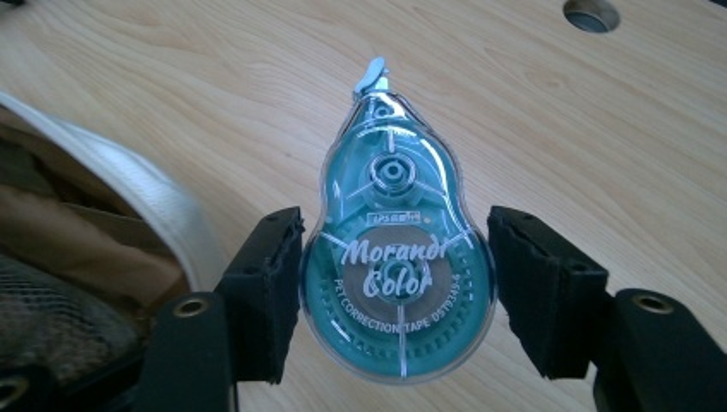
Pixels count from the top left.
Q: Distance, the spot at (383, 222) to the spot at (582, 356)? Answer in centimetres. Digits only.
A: 4.8
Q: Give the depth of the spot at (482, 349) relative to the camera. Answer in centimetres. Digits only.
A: 20.8
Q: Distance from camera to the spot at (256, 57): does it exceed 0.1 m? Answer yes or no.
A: yes
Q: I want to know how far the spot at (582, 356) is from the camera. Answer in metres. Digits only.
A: 0.071
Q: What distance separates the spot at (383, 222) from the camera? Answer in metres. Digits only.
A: 0.086
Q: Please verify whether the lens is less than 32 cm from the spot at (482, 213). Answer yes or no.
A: yes
